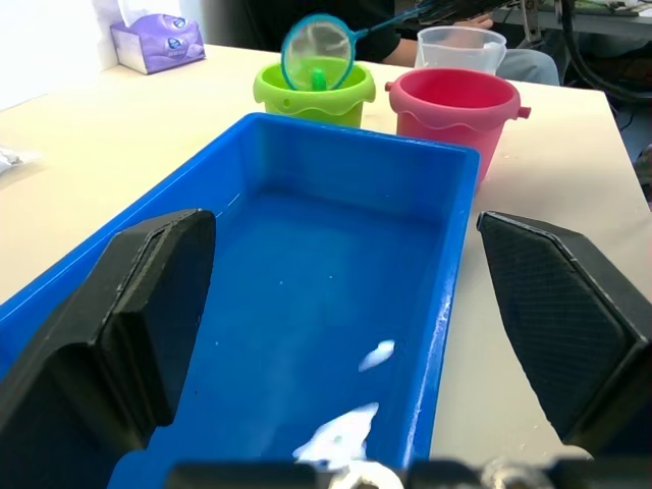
is the camera less than 100 millimetres away from the spot at pixel [371, 415]
Yes or no? -> No.
quick q: the spot at pixel [315, 337] under 200 millimetres from the cam? Yes or no? -> No.
Judging from the image, how far is the spot at pixel [252, 360] from the spot at pixel [539, 319], in mm? Digits only. -> 188
At what distance from the camera does the spot at pixel [252, 360] appear, in mm? Digits only. -> 234
The spot at pixel [643, 269] vs the spot at pixel [179, 20]: is the first one nearer the camera? Yes or no? -> Yes.
Order the spot at pixel [539, 319] and the spot at pixel [233, 446] by distance to the camera: which is closest? -> spot at pixel [539, 319]
How much is the distance from the spot at pixel [643, 269] to the spot at pixel [233, 446], in mm? Digits only. -> 320
Please estimate how far the spot at pixel [371, 415] lies from the spot at pixel [315, 337]. I need it in mm. Digits only. -> 58
